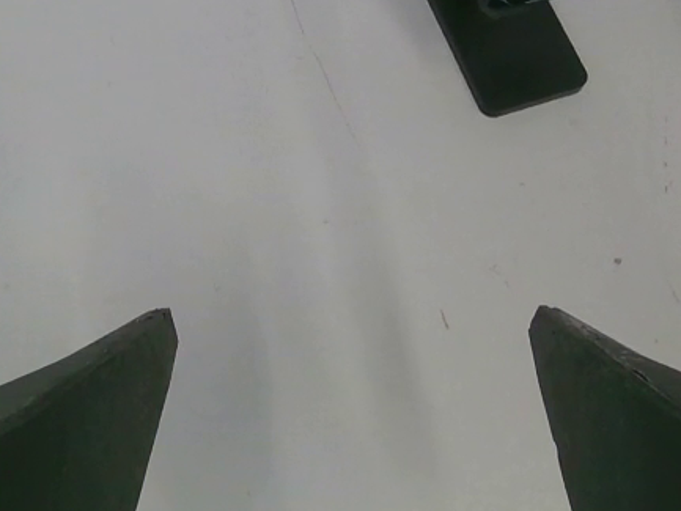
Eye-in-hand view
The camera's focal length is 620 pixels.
the point at (121, 271) range from camera: 31 cm
the point at (620, 95) depth from viewpoint: 36 cm
which farther the point at (673, 452) or the point at (504, 27): The point at (504, 27)
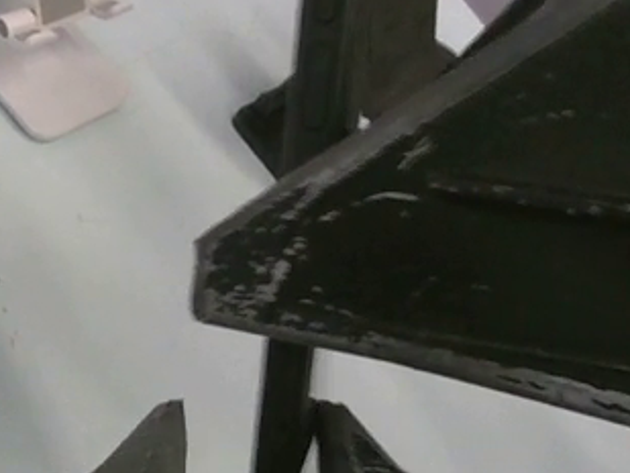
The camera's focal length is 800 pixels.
the point at (349, 170) range from camera: 10 cm
the point at (231, 45) depth from viewpoint: 51 cm
which farther the point at (341, 25) or the point at (92, 388): The point at (92, 388)
